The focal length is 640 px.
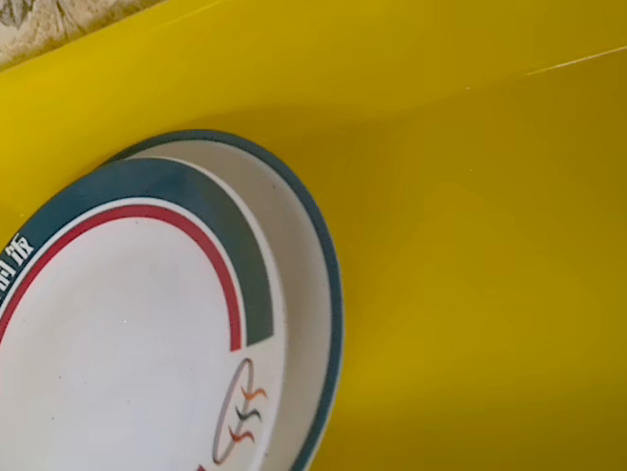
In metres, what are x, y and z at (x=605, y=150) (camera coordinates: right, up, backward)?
(0.100, 0.029, -0.286)

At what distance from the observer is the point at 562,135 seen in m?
0.292

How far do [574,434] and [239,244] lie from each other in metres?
0.125

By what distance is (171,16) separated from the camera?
250mm

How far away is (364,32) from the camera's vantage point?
26.9cm

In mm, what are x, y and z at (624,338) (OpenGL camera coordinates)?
(97, -33, -261)

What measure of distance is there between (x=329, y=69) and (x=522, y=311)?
113 mm

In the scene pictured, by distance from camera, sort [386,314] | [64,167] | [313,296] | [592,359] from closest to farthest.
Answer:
1. [313,296]
2. [592,359]
3. [386,314]
4. [64,167]

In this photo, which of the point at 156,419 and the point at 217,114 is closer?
the point at 156,419

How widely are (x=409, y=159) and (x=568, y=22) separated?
0.069 metres

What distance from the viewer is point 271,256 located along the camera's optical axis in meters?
0.229

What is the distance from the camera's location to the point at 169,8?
0.251 m

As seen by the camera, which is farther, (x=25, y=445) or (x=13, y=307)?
(x=13, y=307)

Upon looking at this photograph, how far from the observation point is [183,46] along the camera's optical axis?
0.260 metres

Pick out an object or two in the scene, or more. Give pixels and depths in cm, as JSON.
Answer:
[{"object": "green-rimmed plate", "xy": [114, 389], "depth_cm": 24.4}, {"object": "plastic bin", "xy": [609, 289], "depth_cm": 26.8}]

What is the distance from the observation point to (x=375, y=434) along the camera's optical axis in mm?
266

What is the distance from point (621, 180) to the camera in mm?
281

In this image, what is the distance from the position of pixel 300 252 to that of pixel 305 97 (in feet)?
0.286
